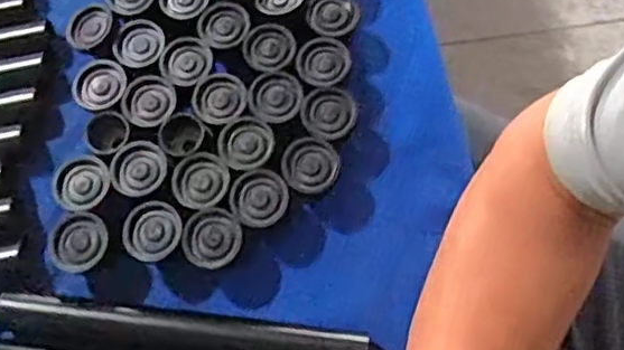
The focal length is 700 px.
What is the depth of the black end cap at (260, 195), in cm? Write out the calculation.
Endpoints: (229, 199), (290, 199)
Actual size: about 3.8 cm
Size in pixels = 290 - 229 = 61 px
Distance = focal length * actual size / size in pixels = 700 * 3.8 / 61 = 43.6 cm
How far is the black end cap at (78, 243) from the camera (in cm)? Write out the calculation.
Endpoints: (78, 212), (78, 274)
Actual size: about 3.8 cm
Size in pixels = 274 - 212 = 62 px
Distance = focal length * actual size / size in pixels = 700 * 3.8 / 62 = 42.9 cm
